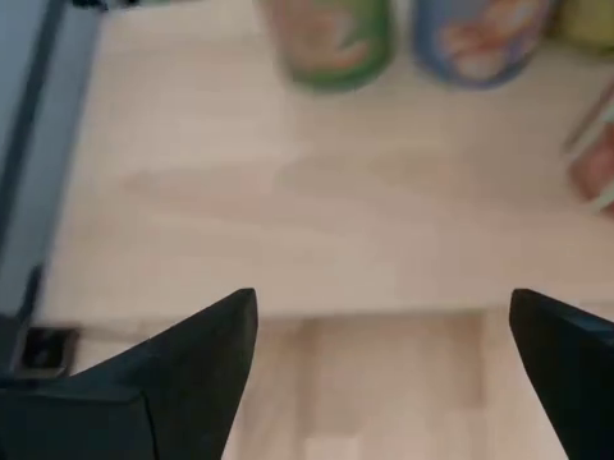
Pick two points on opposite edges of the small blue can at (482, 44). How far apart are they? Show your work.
True size ~ 5.6 cm
Edge pixels: (415, 44), (536, 44)
Size in pixels = 536 - 415 = 121 px
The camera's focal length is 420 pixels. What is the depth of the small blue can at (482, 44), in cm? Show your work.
Depth = focal length * true size / size in pixels = 420 * 5.6 / 121 = 19.4 cm
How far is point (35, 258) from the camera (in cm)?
20.8
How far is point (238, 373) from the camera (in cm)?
9.2
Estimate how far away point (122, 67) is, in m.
0.248
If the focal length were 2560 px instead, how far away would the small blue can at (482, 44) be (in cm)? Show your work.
Depth = focal length * true size / size in pixels = 2560 * 5.6 / 121 = 118.5 cm
